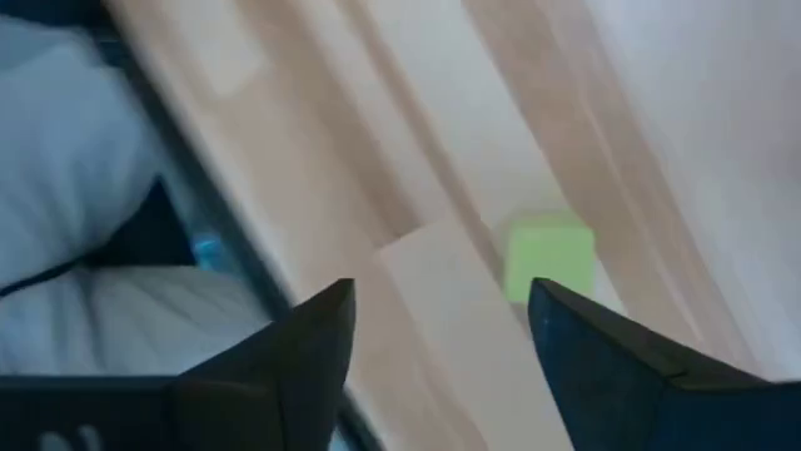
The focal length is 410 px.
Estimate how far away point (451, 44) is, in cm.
16.8
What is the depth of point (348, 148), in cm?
18.7
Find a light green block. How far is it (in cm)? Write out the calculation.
Position in the image: (552, 239)
Edges: (506, 261), (594, 255)
Span in the image = sqrt((594 - 506)^2 + (261 - 255)^2) = 88 px
Actual span: about 3.5 cm
Distance from the camera = focal length * actual span / span in the image = 410 * 3.5 / 88 = 16.3 cm
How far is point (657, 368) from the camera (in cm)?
6.0
